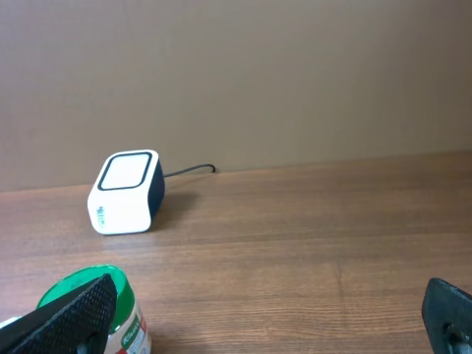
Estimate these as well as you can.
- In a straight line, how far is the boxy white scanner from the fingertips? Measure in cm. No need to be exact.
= 42
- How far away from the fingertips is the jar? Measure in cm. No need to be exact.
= 21
